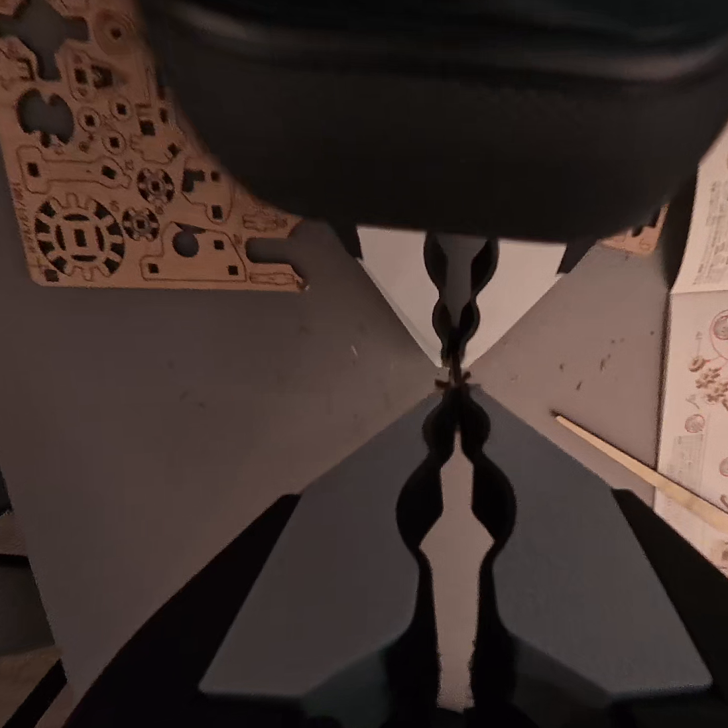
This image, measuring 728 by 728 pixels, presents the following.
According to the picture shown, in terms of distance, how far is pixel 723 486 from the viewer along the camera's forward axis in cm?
21.4

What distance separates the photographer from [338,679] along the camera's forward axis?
62 mm

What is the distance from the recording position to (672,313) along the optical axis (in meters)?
0.203

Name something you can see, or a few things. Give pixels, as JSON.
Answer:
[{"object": "gear", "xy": [452, 378]}]

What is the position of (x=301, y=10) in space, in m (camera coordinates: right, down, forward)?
(-0.003, -0.024, 0.043)

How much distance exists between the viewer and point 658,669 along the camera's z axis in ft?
0.183

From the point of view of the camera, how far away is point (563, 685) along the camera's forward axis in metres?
0.057

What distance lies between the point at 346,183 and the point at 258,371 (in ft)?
0.619

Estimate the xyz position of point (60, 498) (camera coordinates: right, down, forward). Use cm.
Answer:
(-12.9, 6.3, 26.1)

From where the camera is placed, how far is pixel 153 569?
0.264 meters

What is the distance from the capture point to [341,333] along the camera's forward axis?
0.227 metres

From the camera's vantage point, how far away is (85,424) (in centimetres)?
25.1
